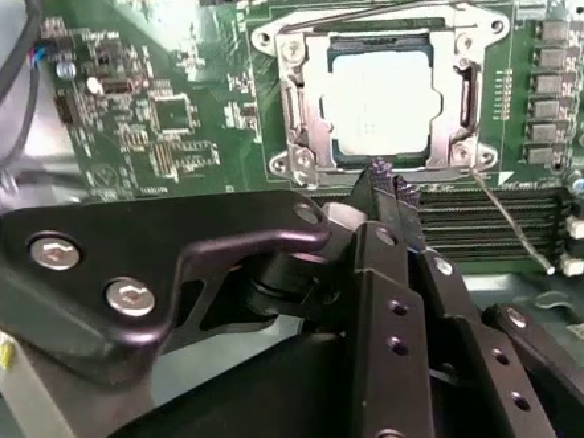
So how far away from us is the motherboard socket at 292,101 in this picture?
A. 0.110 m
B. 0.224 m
B.
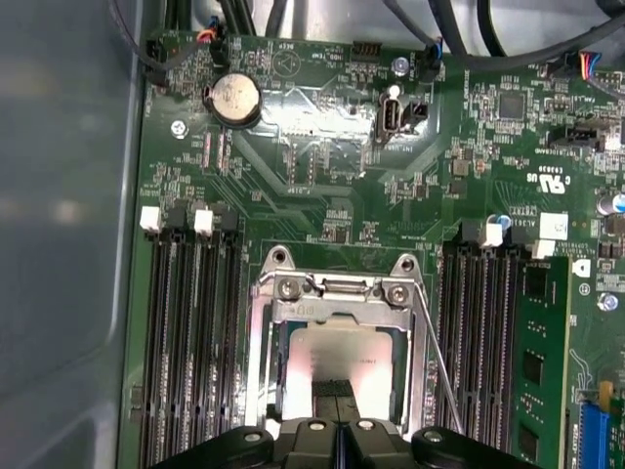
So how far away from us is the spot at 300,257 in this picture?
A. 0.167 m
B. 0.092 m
A.
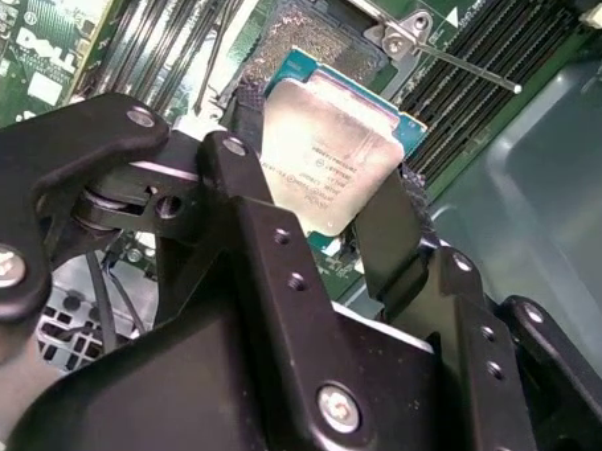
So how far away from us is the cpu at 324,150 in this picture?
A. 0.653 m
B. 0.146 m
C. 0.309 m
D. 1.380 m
B.
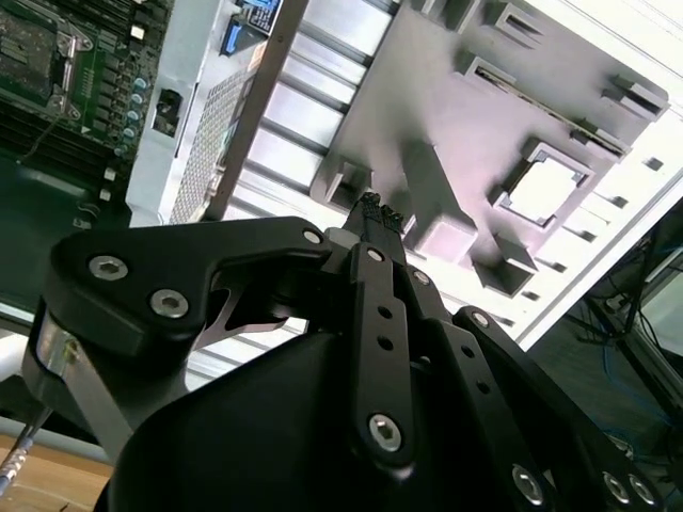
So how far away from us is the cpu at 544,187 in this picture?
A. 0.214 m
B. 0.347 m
B.
